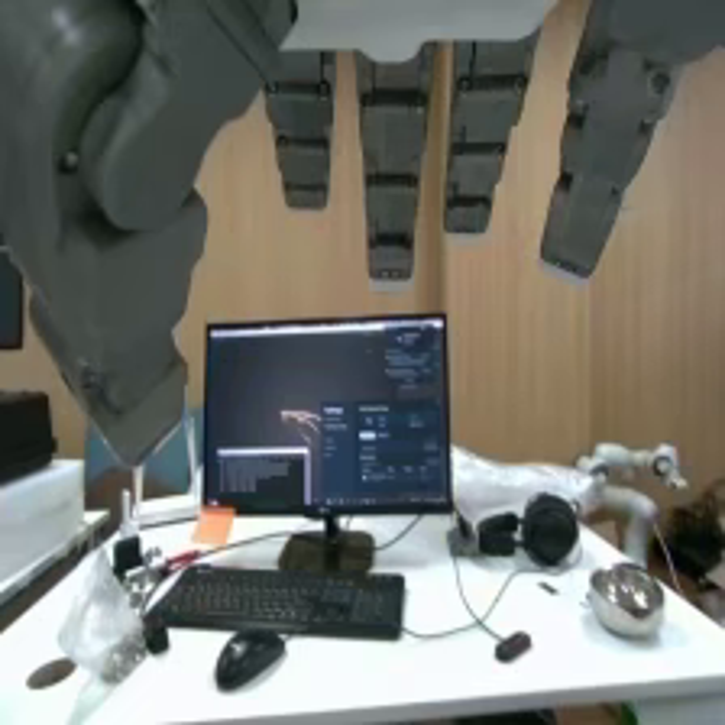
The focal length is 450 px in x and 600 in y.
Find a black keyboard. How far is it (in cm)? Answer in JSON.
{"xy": [283, 600], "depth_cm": 80.7}
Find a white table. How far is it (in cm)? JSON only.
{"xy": [470, 681], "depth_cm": 62.9}
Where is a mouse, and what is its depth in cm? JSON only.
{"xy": [250, 658], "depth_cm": 64.5}
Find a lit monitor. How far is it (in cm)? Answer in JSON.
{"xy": [331, 406], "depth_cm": 99.0}
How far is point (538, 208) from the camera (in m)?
2.597
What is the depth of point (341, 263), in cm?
283.8
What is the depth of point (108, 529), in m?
1.284
